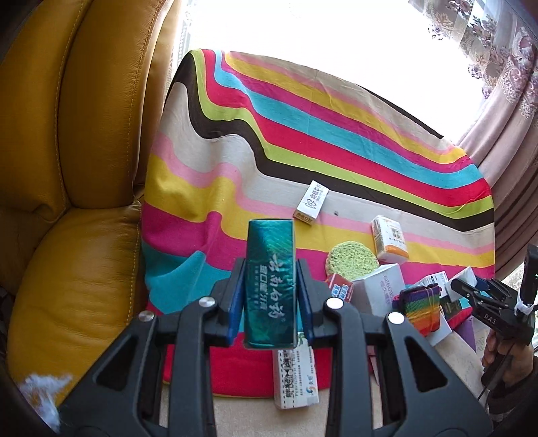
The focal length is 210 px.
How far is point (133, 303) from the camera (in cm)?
14.2
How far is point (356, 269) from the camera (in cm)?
21.6
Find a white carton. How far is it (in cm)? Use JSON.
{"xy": [296, 376], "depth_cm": 12.1}
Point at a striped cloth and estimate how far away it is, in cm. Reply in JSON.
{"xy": [336, 134], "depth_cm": 43.6}
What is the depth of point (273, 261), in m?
0.103
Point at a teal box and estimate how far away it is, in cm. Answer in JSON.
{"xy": [270, 282], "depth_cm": 9.9}
